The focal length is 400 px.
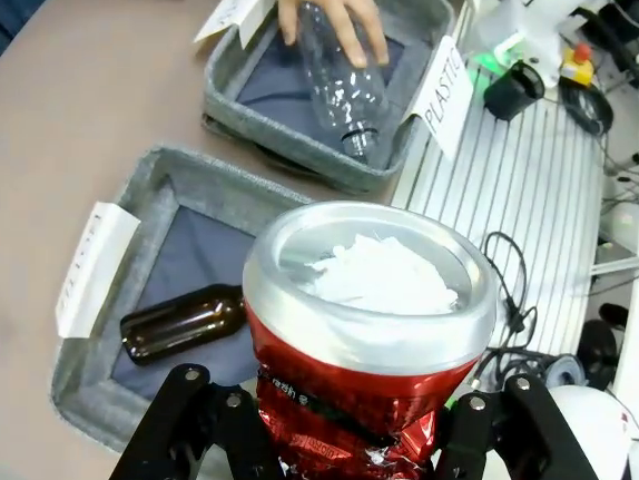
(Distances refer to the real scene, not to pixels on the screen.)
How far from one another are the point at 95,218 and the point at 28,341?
0.183m

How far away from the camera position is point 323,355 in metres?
0.082

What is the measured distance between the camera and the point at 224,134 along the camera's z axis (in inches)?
17.90

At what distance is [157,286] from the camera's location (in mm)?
413

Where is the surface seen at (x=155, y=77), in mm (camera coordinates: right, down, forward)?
(-209, -207, 457)

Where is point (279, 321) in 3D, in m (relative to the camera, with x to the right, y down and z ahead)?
(-0.009, 0.018, 0.087)

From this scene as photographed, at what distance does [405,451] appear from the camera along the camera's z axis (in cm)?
9.3

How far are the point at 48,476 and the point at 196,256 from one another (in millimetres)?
340

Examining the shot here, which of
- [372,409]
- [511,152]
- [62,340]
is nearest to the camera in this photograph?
[372,409]

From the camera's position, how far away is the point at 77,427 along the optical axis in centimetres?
30.3

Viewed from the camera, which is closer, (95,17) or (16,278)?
(16,278)

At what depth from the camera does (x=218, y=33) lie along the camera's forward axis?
1.578 feet

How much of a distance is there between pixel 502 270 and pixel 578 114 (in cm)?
44.9

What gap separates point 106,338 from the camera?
0.389m

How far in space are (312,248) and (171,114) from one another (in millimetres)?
414

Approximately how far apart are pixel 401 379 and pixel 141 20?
573 millimetres

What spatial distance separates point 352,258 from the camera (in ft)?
0.359

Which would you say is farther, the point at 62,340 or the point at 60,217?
the point at 60,217

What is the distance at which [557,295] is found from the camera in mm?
682

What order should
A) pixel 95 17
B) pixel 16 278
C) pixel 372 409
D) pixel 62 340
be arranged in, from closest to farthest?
pixel 372 409
pixel 62 340
pixel 16 278
pixel 95 17

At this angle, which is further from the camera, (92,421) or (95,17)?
(95,17)

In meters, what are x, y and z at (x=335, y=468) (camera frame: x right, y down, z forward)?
(0.004, 0.060, 0.094)

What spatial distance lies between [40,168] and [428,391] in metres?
0.506
